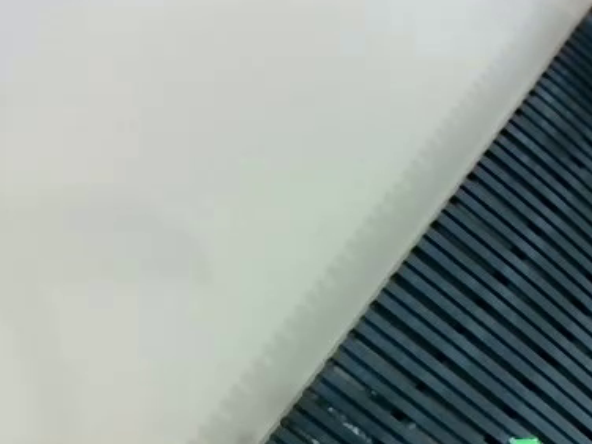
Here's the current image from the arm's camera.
A string stretched from the spot at (7, 153) to the rack at (545, 331) would measure 28.3 cm.
The distance from the camera to the spot at (114, 155) comes out to 27.3 cm.
The z-distance from the camera to the rack at (545, 331) is 24.5 cm.
